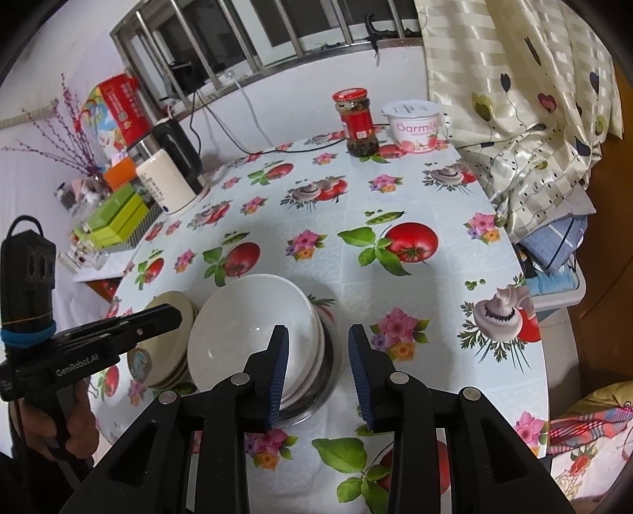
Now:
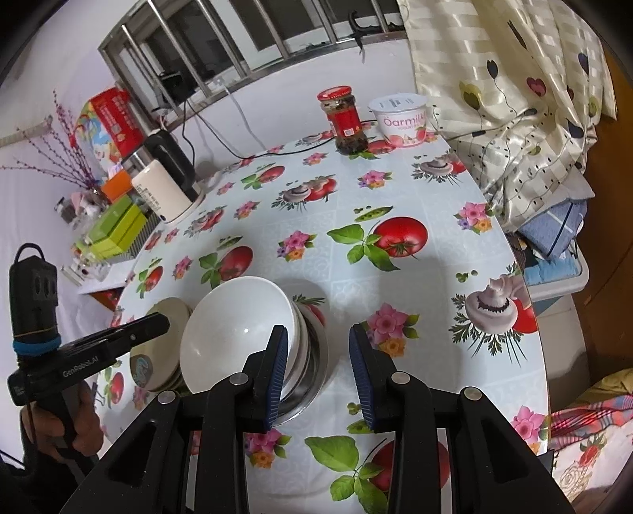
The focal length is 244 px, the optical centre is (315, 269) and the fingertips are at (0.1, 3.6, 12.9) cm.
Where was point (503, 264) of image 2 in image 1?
[510, 274]
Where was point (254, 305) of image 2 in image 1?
[268, 303]
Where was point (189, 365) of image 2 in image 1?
[197, 364]
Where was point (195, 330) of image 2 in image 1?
[204, 328]
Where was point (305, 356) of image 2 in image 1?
[320, 358]
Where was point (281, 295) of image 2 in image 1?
[299, 295]
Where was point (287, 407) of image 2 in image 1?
[295, 408]
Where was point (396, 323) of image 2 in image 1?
[406, 327]
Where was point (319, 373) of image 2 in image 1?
[331, 375]
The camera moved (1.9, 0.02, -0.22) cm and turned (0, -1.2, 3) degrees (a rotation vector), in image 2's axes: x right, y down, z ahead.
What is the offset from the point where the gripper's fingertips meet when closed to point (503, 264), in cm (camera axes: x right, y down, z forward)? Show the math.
Match in image 1: (510, 274)
Lens distortion: too large to triangulate
Estimated depth: about 20.3 cm
Right of the camera: about 20.0 cm
Down from the camera: about -0.5 cm
From the fingertips = (right, down, depth) - fingertips = (20.0, -0.5, 20.3) - (0.1, 3.6, 12.9) = (19.9, -4.1, 7.4) cm
Between the fingers? no
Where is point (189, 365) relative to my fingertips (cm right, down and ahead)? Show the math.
Match in image 1: (197, 364)
Lens distortion: too large to triangulate
Estimated depth: about 17.2 cm
Right of the camera: about -10.5 cm
Down from the camera: about 8.1 cm
From the fingertips = (right, down, depth) - fingertips = (-10.5, 8.1, 17.2) - (0.1, 3.6, 12.9) = (-10.6, 4.5, 4.3) cm
Between the fingers? no
